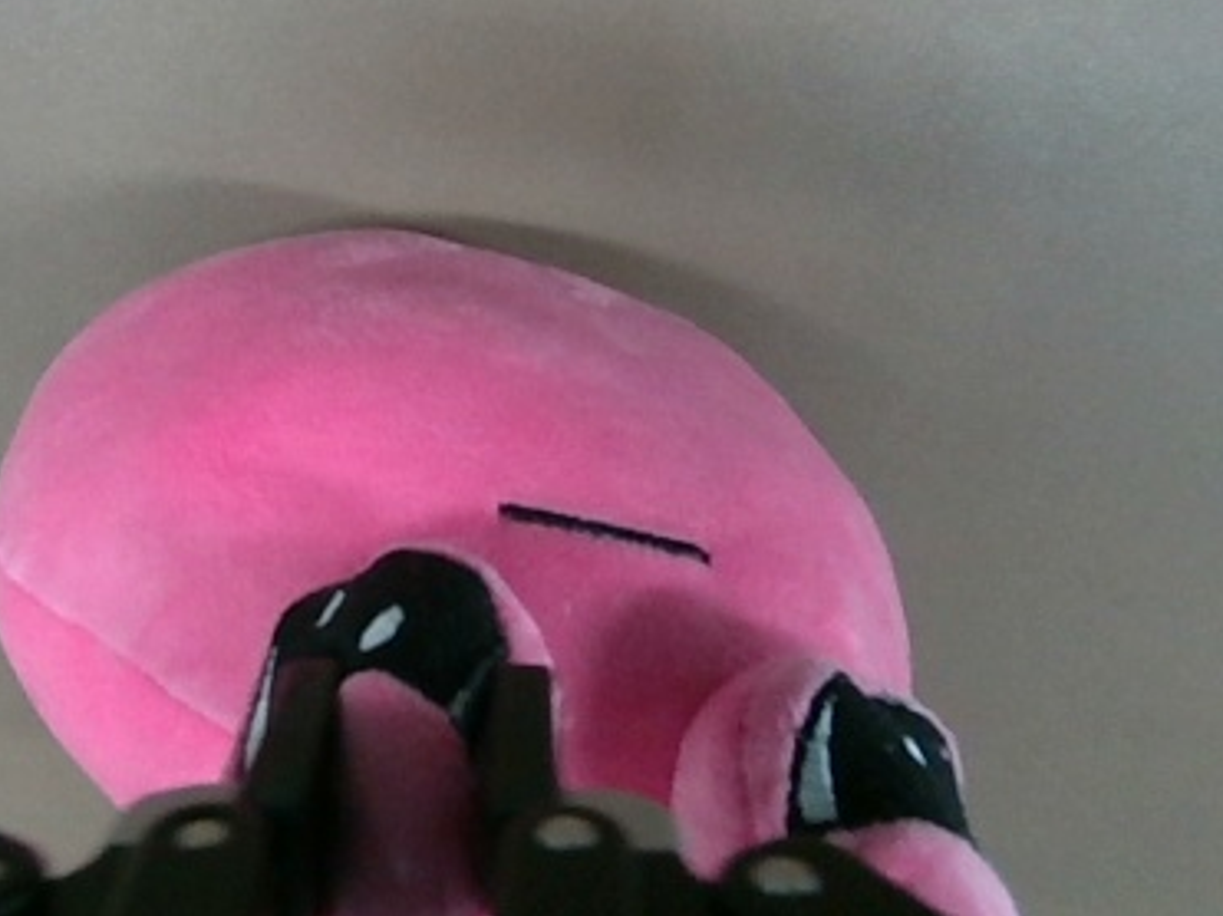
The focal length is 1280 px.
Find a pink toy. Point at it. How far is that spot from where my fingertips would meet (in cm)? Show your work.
Where the fingertips would meet: pixel (414, 787), depth ≈ 16.4 cm
Pink toy: pixel (611, 512), depth ≈ 19.8 cm
Ahead = object depth - fingertip depth = 19.8 - 16.4 = 3.4 cm
Right of the fingertips ≈ 2.8 cm
Down from the fingertips ≈ -3.0 cm
Total distance = sqrt(ahead^2 + right^2 + down^2) = sqrt(3.4^2 + 2.8^2 + (-3.0)^2) = 5.3 cm
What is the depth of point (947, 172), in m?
0.317
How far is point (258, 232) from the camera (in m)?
0.307
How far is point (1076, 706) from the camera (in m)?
0.362
